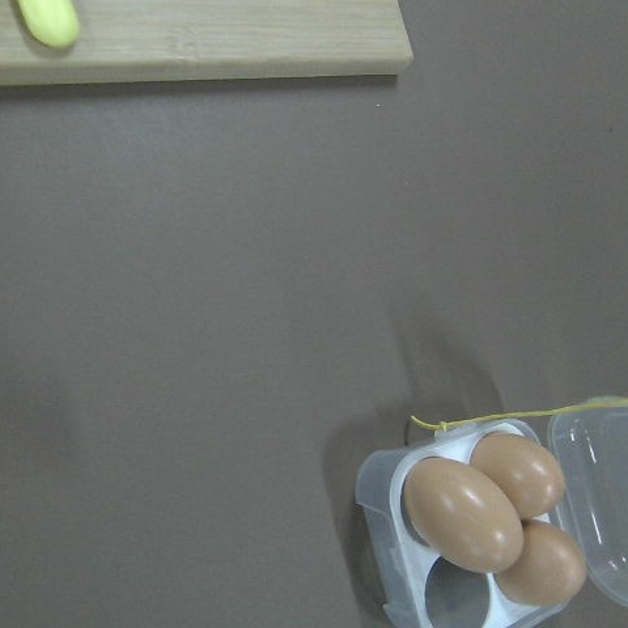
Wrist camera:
How much is the width of the egg at x=459, y=510, in centimeters? Answer: 4.0 cm
What's the camera's distance to the egg at x=459, y=510, in centimeters? Answer: 27.1 cm
